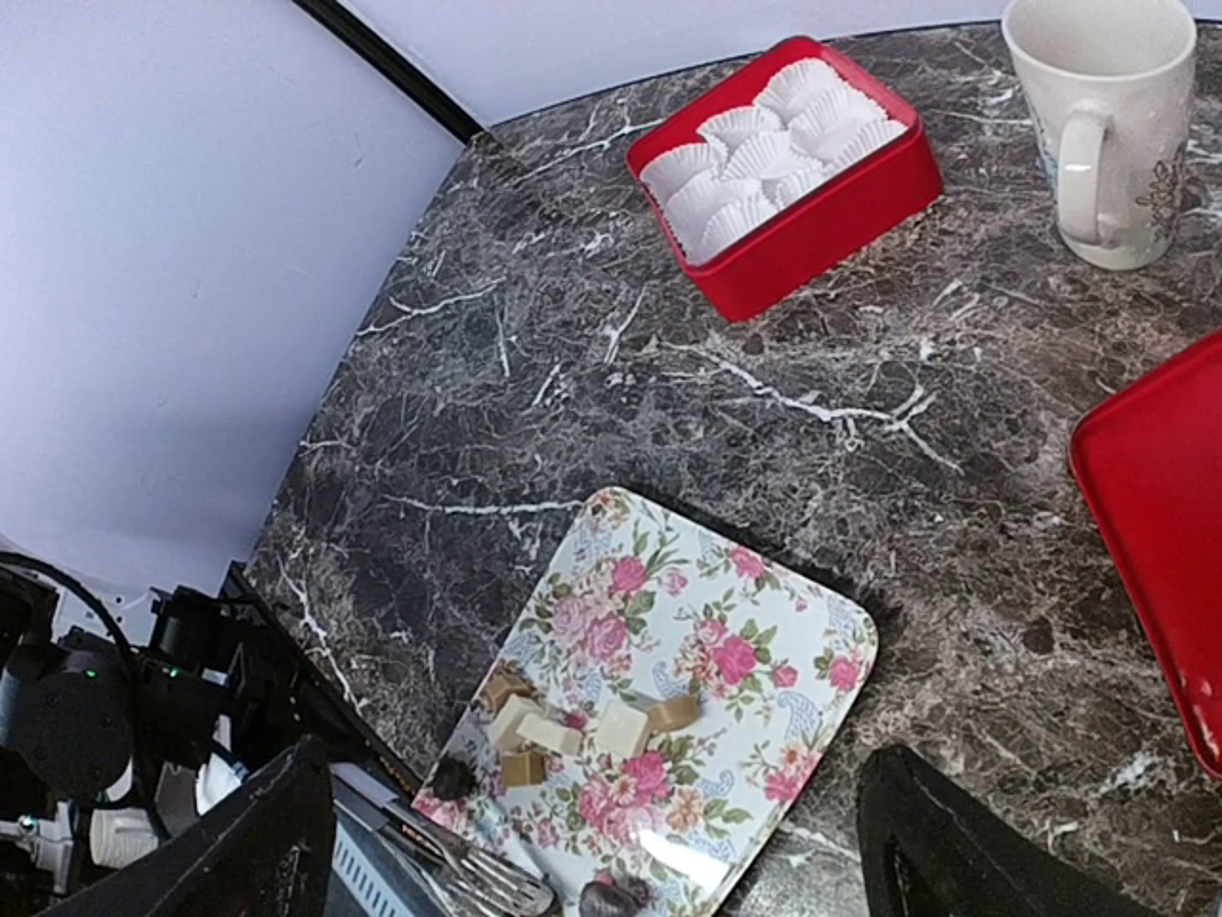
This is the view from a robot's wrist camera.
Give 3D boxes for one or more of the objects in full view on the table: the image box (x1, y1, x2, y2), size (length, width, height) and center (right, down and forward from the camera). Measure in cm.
1. red box: [626, 36, 943, 321]; [21.3, 20.8, 5.2]; [12.7, -22.3, 43.2] cm

